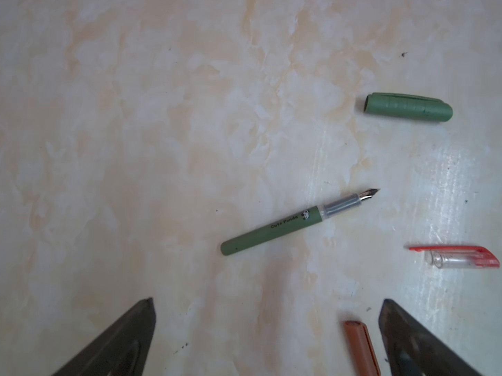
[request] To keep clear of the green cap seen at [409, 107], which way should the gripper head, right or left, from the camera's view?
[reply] left
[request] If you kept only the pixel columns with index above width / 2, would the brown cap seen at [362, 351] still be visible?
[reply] yes
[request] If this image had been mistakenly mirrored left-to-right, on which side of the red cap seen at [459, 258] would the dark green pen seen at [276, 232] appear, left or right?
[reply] right
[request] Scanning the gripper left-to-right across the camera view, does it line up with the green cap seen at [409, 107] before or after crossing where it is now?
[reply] after
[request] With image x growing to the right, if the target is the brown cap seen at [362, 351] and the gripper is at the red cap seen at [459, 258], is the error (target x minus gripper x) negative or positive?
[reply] negative
